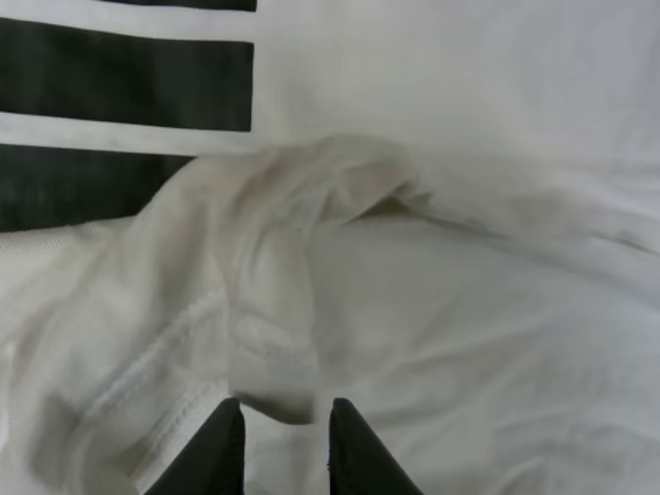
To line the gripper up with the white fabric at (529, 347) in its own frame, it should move 8cm right and 2cm down.
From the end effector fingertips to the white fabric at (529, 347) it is 10cm.
